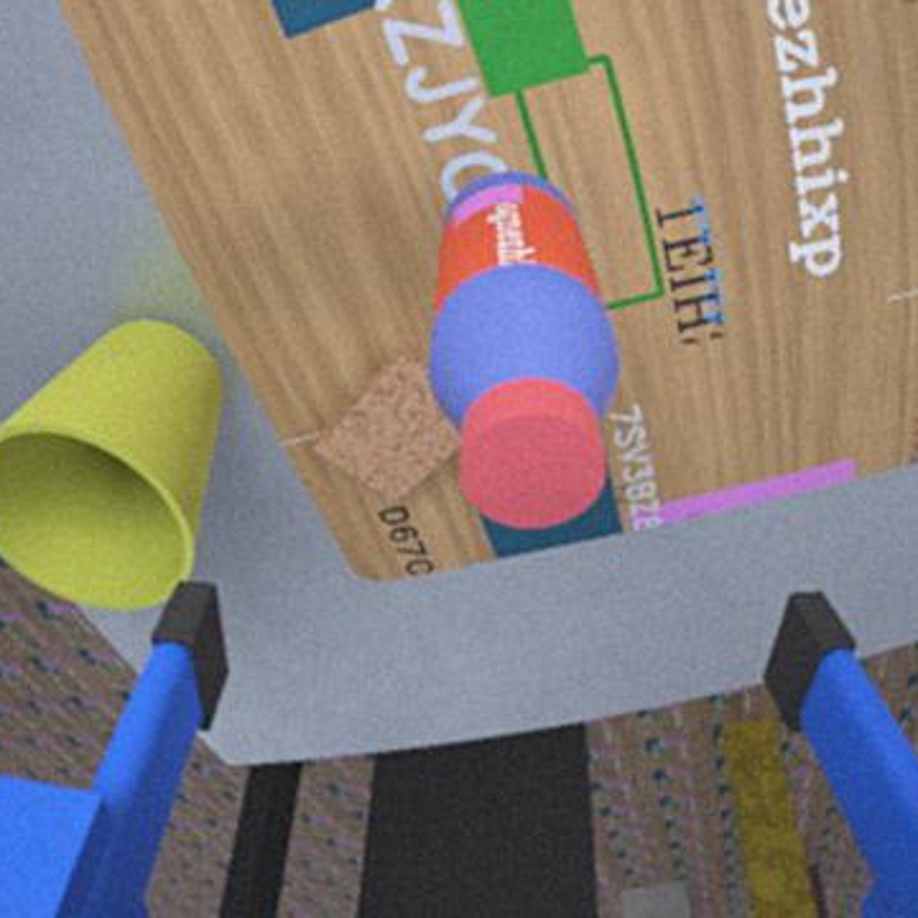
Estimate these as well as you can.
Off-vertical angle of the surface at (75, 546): 9 degrees
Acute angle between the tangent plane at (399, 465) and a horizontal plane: 0 degrees
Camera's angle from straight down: 38 degrees
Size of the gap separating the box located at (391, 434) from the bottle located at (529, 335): 3 cm
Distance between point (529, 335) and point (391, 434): 14 cm
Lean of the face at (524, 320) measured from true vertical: 22 degrees
